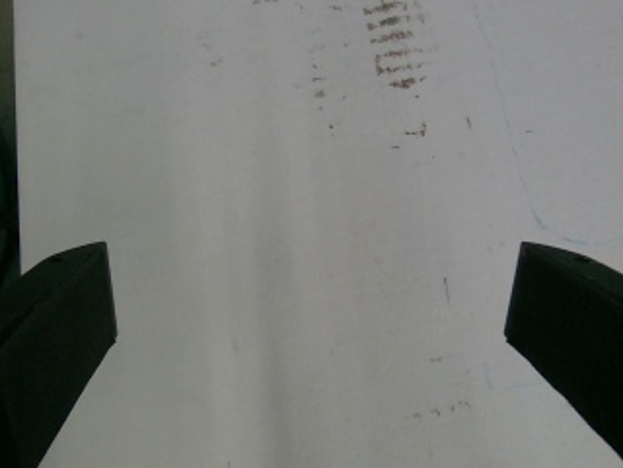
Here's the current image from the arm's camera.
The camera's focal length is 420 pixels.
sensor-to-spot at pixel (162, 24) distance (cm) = 26.0
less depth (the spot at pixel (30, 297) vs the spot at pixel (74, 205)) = spot at pixel (30, 297)
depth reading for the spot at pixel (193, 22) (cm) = 26.3
